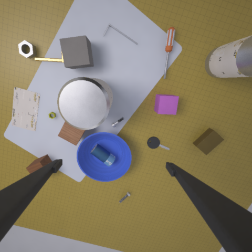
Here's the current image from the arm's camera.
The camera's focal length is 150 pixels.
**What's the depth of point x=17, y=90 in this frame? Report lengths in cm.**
Roughly 29.8 cm.

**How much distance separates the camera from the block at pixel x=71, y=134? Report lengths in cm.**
Looks like 28.9 cm.

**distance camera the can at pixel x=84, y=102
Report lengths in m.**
0.204 m, roughly.

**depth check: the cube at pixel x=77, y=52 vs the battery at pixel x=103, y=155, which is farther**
My answer is the battery.

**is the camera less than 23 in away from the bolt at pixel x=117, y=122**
Yes

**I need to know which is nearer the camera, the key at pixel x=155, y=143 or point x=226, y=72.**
The closer one is point x=226, y=72.

